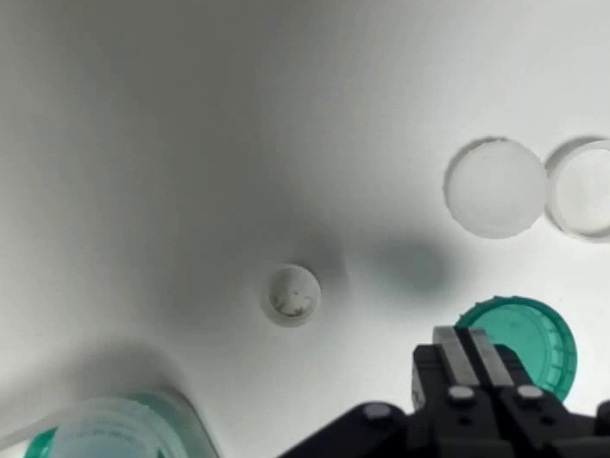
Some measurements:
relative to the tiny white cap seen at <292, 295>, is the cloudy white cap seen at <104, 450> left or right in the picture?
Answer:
Left
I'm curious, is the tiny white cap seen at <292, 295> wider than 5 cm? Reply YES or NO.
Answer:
NO
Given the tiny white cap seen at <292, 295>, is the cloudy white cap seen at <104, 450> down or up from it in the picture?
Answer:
Down
